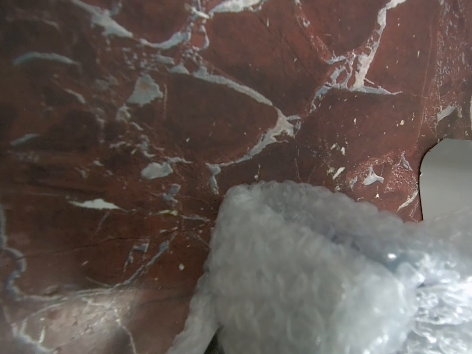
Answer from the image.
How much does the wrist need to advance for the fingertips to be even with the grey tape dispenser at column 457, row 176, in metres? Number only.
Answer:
0.125
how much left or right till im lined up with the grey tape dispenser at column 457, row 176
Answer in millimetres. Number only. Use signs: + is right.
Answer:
162
